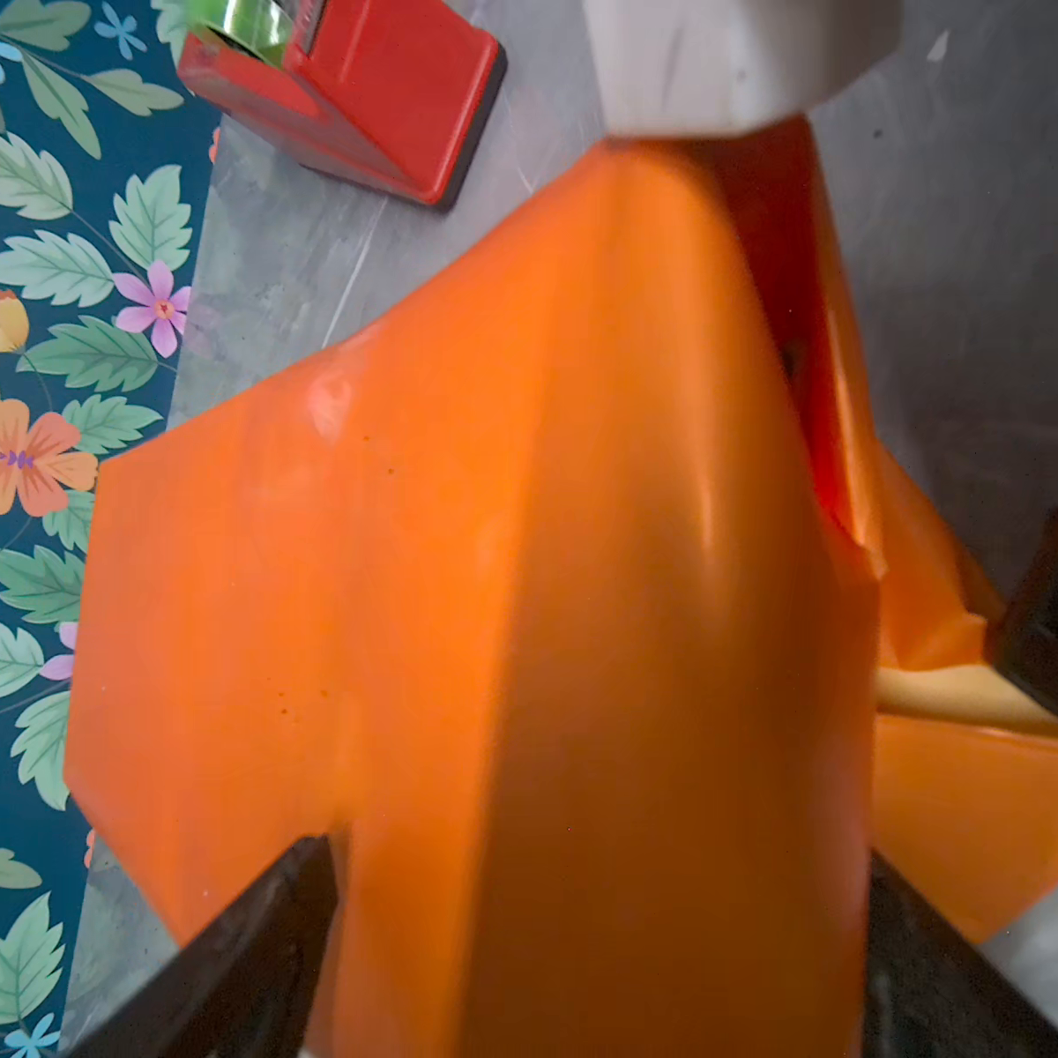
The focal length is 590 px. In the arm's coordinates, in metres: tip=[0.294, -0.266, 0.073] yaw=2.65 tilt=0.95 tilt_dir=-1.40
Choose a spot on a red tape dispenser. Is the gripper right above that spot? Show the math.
Red tape dispenser: pixel (366, 82)
Where the gripper would land: (577, 880)
Offset right in the picture ≈ -0.097 m
Offset up in the picture ≈ 0.221 m
Picture right, in the arm's axes = (cos(yaw), sin(yaw)) = (cos(2.65), sin(2.65)) = (-0.882, 0.472)
Picture up, in the arm's axes = (-sin(yaw), cos(yaw)) = (-0.472, -0.882)
Move = offset right * picture right + offset up * picture up = -0.097 * (-0.882, 0.472) + 0.221 * (-0.472, -0.882) = (-0.019, -0.241) m
Goal = tip + move = (0.294, -0.266) + (-0.019, -0.241) = (0.275, -0.507) m
Distance to move = sqrt((-0.019)^2 + (-0.241)^2) = 0.242 m
Lined up (within 0.02 m)? 0.242 >= 0.02, so no
